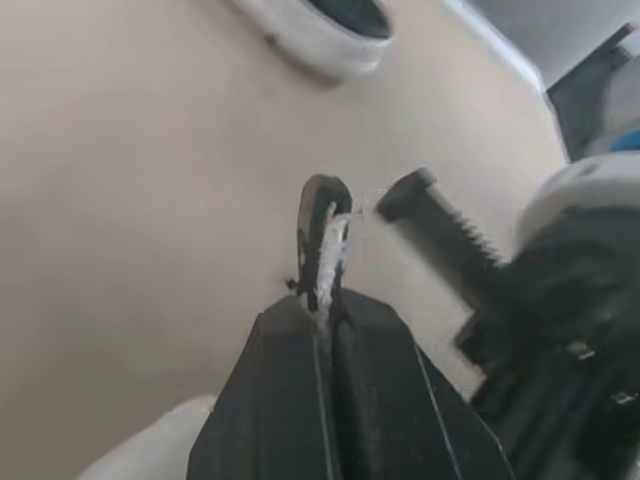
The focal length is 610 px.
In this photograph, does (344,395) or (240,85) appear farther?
(240,85)

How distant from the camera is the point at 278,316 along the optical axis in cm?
8.1

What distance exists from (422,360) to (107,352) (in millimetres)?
84

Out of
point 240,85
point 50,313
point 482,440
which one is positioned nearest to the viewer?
point 482,440

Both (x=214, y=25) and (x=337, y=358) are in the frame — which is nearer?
(x=337, y=358)

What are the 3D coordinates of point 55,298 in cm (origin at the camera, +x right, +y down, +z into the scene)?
(-5.9, 1.3, 13.1)

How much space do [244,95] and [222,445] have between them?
0.198 m

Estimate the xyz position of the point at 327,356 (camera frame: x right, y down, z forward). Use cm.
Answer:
(0.1, 1.4, 7.5)

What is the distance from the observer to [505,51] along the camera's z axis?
2.248 feet

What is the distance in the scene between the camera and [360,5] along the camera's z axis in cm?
31.5

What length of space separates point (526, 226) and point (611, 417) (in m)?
0.055

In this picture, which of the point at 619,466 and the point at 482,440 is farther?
the point at 619,466

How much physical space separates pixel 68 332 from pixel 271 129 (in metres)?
0.134

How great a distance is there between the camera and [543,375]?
14.1 cm

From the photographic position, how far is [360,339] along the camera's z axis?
0.075 metres

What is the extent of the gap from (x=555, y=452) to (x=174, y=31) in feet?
0.648

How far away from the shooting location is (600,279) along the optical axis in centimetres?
14.2

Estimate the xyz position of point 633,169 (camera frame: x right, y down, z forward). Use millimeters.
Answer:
(69, -15, 144)

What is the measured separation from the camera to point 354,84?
32.1 cm

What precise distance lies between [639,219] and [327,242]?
78 millimetres

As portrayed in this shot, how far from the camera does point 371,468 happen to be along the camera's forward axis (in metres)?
0.060

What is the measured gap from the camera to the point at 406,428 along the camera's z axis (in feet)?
0.208

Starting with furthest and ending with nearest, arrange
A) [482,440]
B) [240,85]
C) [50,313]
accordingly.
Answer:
1. [240,85]
2. [50,313]
3. [482,440]
